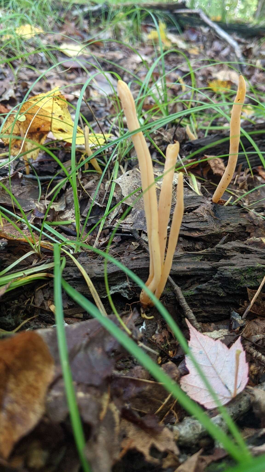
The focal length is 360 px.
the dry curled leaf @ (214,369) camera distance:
15 cm
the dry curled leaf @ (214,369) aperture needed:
3 cm
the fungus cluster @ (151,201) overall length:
9 cm
